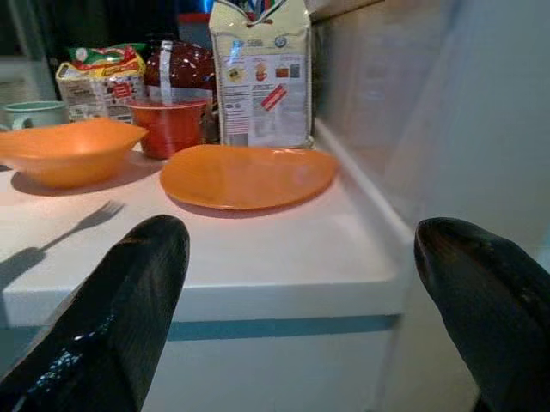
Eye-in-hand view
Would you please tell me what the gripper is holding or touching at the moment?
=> The gripper's jaws are open and do not appear to be holding anything.
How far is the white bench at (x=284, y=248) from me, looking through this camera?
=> Around 0.302 meters.
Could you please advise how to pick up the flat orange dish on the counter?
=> Grip it gently by the rim.
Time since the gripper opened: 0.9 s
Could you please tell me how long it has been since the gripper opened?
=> It has been 0.9 s since the gripper opened.
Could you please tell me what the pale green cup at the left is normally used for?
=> Holding drinks.
